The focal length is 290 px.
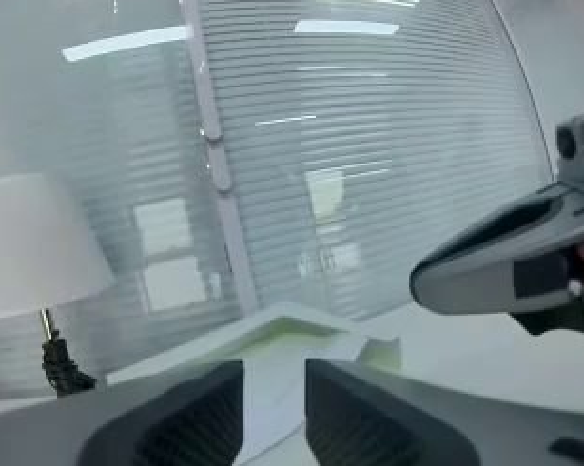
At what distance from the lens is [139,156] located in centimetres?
47.6

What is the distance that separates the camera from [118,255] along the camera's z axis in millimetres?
457

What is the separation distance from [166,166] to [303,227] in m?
0.283

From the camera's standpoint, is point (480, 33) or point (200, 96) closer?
point (200, 96)

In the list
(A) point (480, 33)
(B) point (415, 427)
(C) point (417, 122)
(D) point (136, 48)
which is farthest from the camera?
(A) point (480, 33)

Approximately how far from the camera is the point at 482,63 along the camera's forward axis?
2.490 ft

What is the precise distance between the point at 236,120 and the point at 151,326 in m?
0.418

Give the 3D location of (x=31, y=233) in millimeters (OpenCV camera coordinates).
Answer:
(-289, 2, 251)

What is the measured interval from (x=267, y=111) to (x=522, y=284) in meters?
0.544

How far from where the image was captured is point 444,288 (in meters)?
0.121

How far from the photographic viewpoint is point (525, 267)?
9.5cm

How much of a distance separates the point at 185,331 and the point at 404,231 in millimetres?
497

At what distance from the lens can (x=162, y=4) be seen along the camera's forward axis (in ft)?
1.636

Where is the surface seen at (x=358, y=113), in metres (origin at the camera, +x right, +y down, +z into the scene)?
(0.151, -0.268, 0.608)

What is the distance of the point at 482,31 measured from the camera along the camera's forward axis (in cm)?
78.3

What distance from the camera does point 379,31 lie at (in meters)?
0.647

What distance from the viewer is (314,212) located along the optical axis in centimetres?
56.5

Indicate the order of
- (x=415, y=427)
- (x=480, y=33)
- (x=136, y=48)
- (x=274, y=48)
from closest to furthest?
(x=415, y=427) → (x=136, y=48) → (x=274, y=48) → (x=480, y=33)

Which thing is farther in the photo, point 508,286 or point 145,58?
point 145,58

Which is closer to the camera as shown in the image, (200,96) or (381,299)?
(200,96)

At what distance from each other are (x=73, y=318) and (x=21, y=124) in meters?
0.389

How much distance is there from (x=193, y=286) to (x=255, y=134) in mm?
313

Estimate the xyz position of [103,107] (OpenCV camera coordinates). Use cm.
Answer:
(-35.8, -24.0, 45.8)
